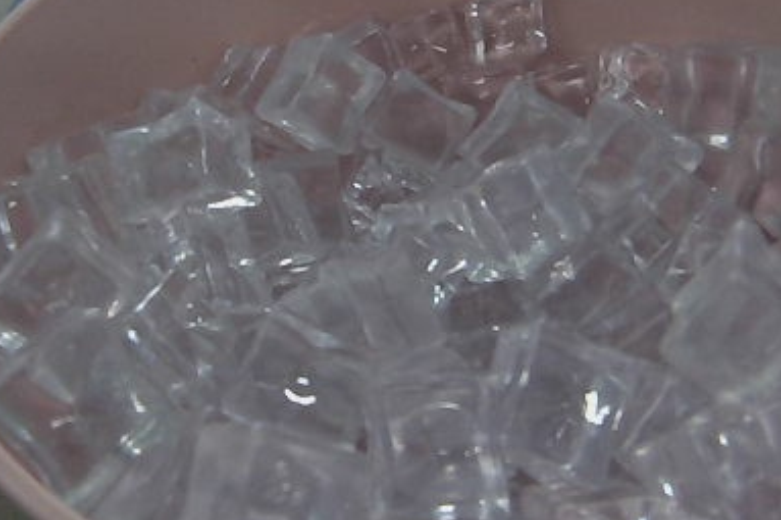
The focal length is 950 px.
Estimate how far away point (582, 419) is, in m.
0.170
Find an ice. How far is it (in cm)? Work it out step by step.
Location: (321, 90)
Edges: (277, 69), (362, 113)
Size in the image = √((362 − 277)² + (113 − 69)²) = 96 px
Physical size ≈ 2.5 cm
Depth = focal length × physical size / size in the image = 950 × 2.5 / 96 = 24.7 cm
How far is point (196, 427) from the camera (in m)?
0.170
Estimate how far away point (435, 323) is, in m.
0.190
